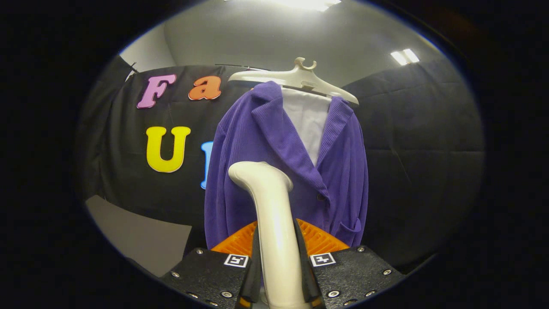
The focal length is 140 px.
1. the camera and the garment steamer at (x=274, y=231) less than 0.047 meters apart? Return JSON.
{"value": false}
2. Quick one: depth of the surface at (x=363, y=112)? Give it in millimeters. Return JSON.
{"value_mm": 727}
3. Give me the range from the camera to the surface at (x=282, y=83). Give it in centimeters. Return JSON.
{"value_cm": 29.0}
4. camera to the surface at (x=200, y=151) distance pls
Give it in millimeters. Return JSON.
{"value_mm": 705}
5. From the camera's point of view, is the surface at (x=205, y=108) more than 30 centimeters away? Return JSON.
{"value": true}
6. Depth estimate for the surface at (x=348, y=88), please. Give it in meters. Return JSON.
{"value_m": 0.828}
